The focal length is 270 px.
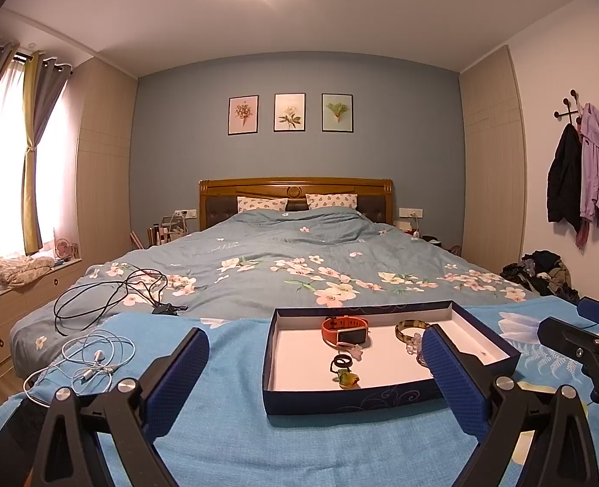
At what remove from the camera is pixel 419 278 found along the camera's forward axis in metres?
0.91

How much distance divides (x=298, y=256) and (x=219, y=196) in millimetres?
1595

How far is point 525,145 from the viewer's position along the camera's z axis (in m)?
1.39

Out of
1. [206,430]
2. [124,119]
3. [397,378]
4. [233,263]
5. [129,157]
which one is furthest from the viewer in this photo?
[129,157]

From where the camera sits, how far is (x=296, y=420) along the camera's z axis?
0.21 meters

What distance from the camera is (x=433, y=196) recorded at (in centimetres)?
238.6

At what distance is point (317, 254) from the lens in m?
1.11

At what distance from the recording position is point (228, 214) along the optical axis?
2.33 m

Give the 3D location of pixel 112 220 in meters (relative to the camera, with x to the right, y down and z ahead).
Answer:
(-1.913, -0.251, 2.206)

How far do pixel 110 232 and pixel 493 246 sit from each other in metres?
3.66

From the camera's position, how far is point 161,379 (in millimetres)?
69

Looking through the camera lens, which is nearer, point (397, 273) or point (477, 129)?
point (397, 273)

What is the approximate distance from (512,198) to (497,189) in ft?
0.70

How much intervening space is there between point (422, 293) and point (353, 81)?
2305mm

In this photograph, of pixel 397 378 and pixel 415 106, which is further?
pixel 415 106

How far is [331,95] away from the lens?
2.25 m

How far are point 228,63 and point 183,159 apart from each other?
1.11 m

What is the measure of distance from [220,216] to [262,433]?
231.4 cm

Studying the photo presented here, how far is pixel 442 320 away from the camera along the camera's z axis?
384mm

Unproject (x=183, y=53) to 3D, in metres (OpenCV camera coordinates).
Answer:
(-1.197, -1.911, 1.973)

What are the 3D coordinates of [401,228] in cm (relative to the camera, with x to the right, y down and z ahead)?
(98.2, -15.3, 243.2)

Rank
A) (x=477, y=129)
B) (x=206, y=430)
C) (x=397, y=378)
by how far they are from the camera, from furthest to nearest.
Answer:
(x=477, y=129) → (x=397, y=378) → (x=206, y=430)
